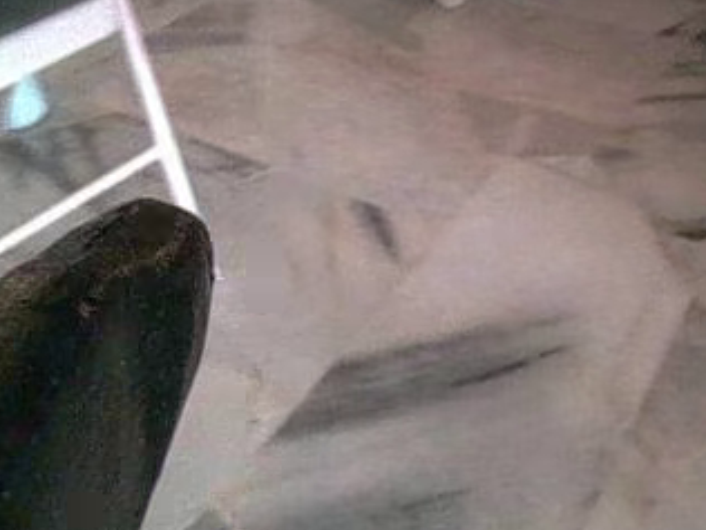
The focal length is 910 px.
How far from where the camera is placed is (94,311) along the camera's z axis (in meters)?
0.07

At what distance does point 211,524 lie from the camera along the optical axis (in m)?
0.91

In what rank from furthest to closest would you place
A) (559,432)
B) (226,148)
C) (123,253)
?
(226,148) → (559,432) → (123,253)

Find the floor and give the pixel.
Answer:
[470, 343]

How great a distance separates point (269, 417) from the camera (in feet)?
3.25

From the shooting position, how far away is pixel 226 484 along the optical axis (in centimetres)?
93.9

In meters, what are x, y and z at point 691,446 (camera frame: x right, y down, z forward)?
(0.364, 0.194, 0.964)

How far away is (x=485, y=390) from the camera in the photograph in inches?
39.81

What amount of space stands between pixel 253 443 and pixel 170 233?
89.6cm

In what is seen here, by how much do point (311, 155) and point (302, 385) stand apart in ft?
1.27

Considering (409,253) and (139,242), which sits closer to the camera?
(139,242)

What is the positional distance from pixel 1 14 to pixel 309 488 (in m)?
0.53

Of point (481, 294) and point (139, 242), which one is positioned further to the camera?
point (481, 294)

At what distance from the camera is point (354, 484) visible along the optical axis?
36.93 inches

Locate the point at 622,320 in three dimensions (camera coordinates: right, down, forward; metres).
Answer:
(0.325, 0.067, 1.080)

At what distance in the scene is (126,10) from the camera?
86.7 centimetres

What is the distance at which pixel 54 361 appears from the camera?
0.229ft
